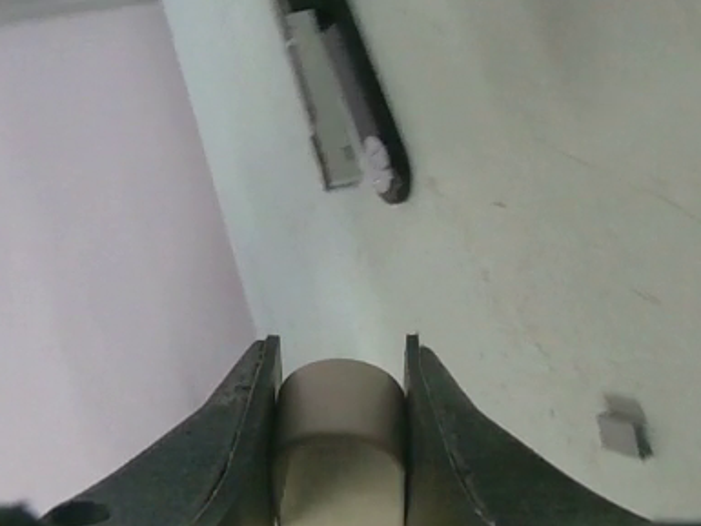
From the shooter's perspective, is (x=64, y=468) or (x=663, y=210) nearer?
(x=663, y=210)

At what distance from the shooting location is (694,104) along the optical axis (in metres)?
0.20

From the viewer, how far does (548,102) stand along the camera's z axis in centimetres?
26.1

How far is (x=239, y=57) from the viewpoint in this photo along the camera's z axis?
2.003 ft

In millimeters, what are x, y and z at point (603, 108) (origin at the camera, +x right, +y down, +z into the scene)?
(76, -46, 236)

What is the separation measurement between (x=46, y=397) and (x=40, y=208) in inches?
8.13

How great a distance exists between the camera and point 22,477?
80.8 centimetres

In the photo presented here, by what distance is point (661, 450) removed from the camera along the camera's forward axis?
0.818 ft

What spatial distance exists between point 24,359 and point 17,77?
12.46 inches

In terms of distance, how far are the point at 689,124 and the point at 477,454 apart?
5.86 inches

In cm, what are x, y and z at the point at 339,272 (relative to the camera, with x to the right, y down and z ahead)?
(-0.7, 0.6, 51.5)

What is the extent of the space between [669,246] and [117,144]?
775 mm

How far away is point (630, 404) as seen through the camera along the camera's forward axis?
258 mm

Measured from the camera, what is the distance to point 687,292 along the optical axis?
0.728ft

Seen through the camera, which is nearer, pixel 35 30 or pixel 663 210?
pixel 663 210

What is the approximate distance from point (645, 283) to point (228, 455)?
7.10 inches

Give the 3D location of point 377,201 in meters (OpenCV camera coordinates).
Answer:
(0.014, -0.033, 0.421)

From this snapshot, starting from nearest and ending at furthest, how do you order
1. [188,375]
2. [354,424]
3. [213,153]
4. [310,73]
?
[354,424]
[310,73]
[213,153]
[188,375]

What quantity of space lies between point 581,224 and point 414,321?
167 mm

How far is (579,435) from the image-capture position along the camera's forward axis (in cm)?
29.3

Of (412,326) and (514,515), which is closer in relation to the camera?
(514,515)

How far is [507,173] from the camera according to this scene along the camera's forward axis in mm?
296

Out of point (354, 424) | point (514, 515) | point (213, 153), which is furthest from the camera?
point (213, 153)
